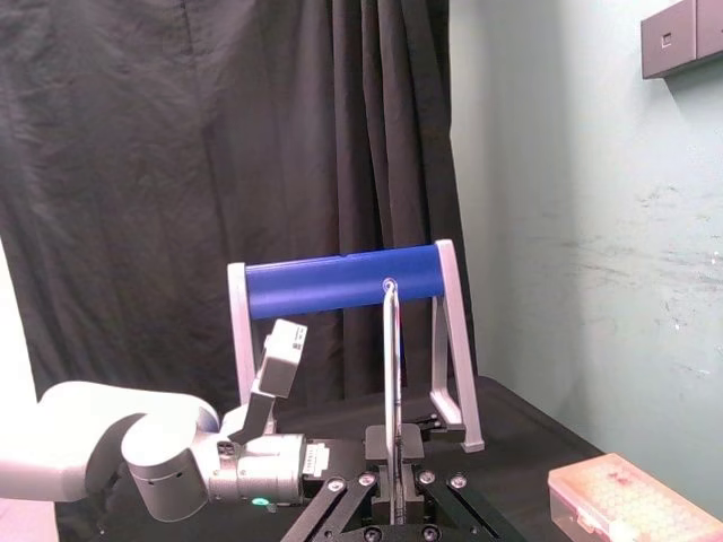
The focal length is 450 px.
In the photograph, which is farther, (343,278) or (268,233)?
(268,233)

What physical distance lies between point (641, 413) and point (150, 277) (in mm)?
1261

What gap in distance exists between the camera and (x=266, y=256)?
1.252 meters

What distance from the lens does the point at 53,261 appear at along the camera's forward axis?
1.298 meters

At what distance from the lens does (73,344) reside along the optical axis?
4.386ft

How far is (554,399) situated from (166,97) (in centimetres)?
128.7

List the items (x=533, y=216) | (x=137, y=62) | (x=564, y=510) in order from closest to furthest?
(x=564, y=510)
(x=533, y=216)
(x=137, y=62)

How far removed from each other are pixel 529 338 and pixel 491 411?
1.717 feet

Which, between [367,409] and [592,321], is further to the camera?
[592,321]

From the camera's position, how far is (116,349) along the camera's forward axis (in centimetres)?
133.0

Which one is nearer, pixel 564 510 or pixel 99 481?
pixel 99 481

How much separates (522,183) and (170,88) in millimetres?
963

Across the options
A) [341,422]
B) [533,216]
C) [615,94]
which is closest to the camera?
[341,422]

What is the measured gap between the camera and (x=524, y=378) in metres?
1.219

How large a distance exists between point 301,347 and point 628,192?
2.393 ft

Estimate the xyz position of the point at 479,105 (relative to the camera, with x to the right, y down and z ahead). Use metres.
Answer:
(0.315, -0.479, 1.228)

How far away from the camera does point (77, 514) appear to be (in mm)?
1416

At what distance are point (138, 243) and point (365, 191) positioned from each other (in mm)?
688

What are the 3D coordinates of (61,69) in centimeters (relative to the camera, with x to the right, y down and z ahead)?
(-83.5, -57.4, 120.9)

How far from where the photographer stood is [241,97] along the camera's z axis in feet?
3.890

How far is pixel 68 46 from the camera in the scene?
1198mm

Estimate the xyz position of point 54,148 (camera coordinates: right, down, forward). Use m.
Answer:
(-0.881, -0.368, 1.247)

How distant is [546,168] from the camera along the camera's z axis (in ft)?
3.271
